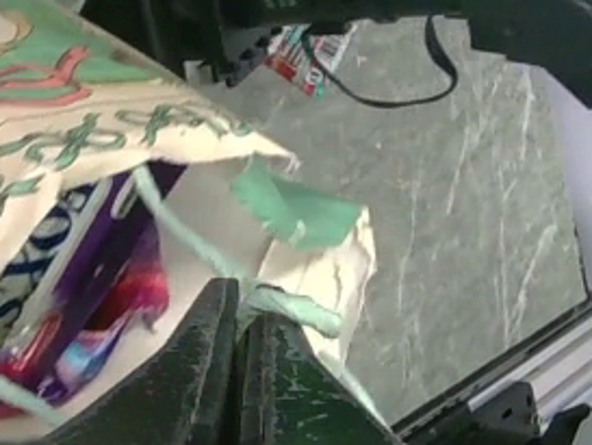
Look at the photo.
Query: In this photo, does the surface at (x=421, y=420) lie less than 0.4 metres from the point the shot was taken from? Reply YES or NO.
Result: NO.
Query: How far off is the surface at (x=413, y=170) from whoever took this picture? [m] Digits only.
Result: 0.692
Query: Need to know the nearer one: the surface at (x=400, y=257) or the surface at (x=556, y=170).
Result: surface at (x=400, y=257)
